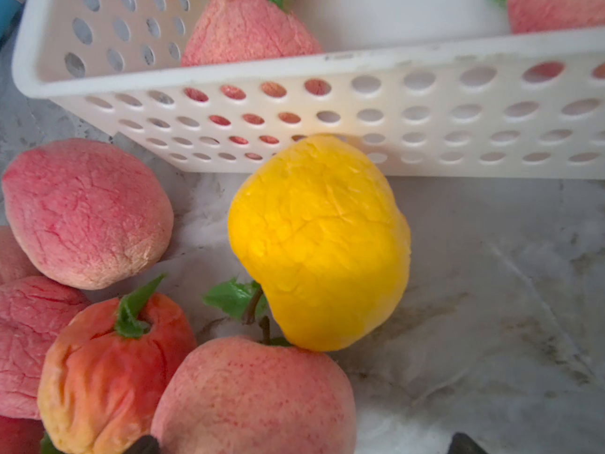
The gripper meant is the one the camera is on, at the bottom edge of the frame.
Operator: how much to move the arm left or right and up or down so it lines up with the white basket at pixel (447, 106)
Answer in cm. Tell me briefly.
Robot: Adjust 4.0 cm right and 8.7 cm up.
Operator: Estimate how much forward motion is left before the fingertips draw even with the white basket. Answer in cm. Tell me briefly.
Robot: 3.8 cm from the fingertips.
